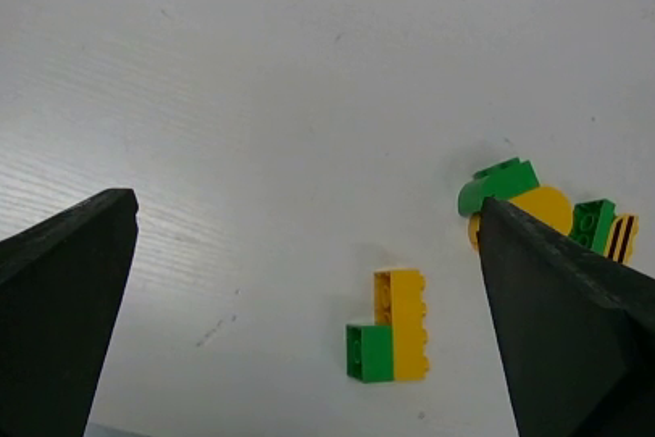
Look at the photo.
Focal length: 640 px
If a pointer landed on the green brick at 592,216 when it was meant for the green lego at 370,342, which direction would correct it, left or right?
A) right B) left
B)
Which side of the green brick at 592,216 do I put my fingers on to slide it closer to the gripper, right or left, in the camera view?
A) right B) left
A)
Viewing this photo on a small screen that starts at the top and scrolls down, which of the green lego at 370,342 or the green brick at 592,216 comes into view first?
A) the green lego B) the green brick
B)
